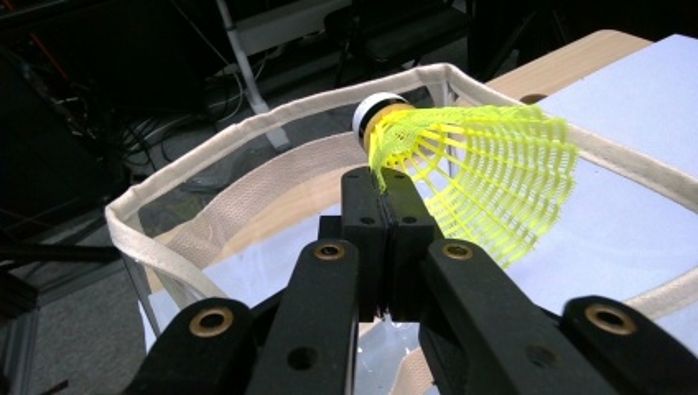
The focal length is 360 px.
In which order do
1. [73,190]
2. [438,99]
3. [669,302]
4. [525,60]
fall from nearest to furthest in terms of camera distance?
[669,302], [438,99], [73,190], [525,60]

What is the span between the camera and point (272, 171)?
0.22 meters

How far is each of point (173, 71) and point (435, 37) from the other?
3.286 ft

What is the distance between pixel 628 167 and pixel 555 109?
0.36 m

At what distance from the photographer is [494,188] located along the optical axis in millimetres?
149

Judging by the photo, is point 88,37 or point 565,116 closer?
point 565,116

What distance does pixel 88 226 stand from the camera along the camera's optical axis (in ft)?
4.36

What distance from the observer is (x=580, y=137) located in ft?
0.47

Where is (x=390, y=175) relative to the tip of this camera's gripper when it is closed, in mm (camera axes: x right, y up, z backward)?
(4, 14, -7)

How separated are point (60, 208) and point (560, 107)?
154.6cm

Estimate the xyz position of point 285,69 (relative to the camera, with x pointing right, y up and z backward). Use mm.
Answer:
(-329, 675, -1893)

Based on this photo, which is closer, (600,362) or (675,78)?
(600,362)

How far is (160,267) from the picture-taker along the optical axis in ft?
0.49

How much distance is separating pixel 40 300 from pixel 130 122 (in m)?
0.89

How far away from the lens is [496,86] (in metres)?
0.53

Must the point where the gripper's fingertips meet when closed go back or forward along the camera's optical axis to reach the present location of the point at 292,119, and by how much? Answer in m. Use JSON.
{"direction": "forward", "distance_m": 0.084}

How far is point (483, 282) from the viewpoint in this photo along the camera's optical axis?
0.215 ft

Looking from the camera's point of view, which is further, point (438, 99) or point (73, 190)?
point (73, 190)

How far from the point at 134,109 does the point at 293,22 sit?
0.81 metres

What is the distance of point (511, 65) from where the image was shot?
5.091ft

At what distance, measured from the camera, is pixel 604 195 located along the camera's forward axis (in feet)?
1.16

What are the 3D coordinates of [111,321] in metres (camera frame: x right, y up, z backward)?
(-0.709, -0.376, -1.060)

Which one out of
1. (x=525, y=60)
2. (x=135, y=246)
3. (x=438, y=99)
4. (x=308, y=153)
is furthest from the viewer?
(x=525, y=60)

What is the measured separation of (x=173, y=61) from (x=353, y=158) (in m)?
1.41

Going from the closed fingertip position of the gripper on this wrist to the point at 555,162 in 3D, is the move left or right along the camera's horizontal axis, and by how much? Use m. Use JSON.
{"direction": "right", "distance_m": 0.063}

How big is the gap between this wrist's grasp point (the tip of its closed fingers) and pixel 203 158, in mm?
114

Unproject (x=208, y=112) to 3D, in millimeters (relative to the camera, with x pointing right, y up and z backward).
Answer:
(-616, 372, -1575)
